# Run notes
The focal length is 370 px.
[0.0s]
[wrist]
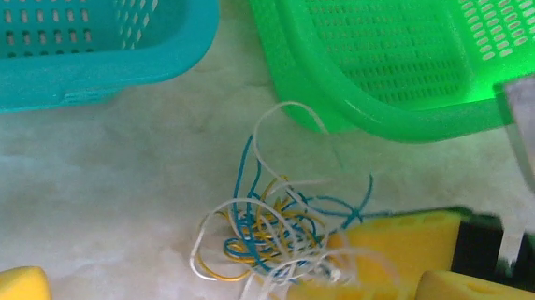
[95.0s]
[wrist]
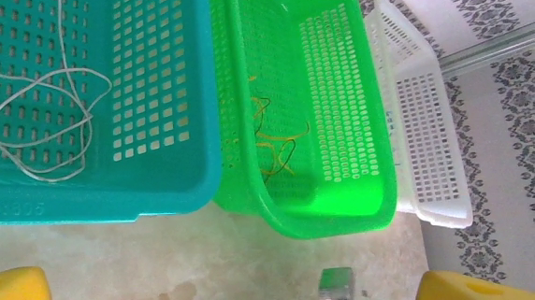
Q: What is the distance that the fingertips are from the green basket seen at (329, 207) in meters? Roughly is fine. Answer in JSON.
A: {"value_m": 0.41}
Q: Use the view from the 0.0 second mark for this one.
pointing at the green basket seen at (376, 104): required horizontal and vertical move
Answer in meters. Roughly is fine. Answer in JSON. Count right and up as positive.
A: {"right_m": 0.07, "up_m": 0.02}
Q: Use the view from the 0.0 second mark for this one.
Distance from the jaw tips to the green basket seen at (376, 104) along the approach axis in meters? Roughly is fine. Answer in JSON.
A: {"value_m": 0.09}
